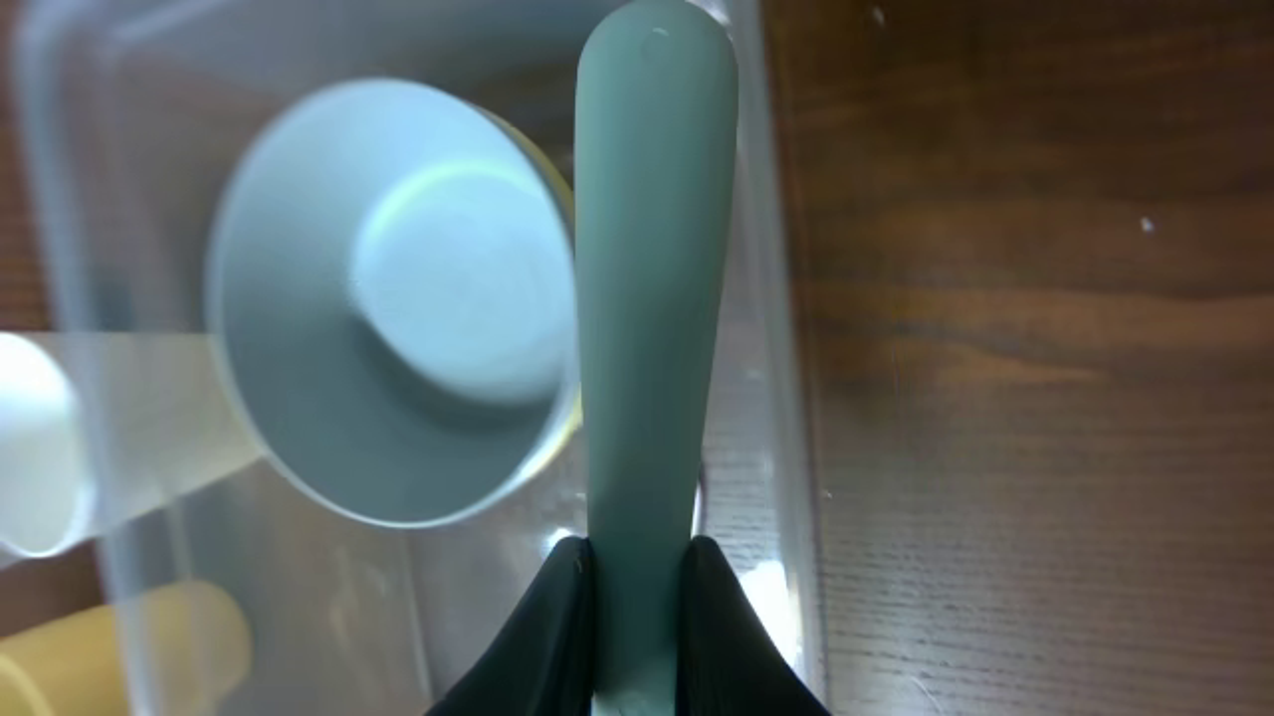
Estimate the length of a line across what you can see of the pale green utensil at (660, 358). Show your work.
Physical span ≈ 1.5 cm
Opposite edges: (582, 358), (711, 358)
Apparent span = 711 - 582 = 129 px
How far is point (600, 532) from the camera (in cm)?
8.2
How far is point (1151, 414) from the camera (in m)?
0.170
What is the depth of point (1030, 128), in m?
0.171
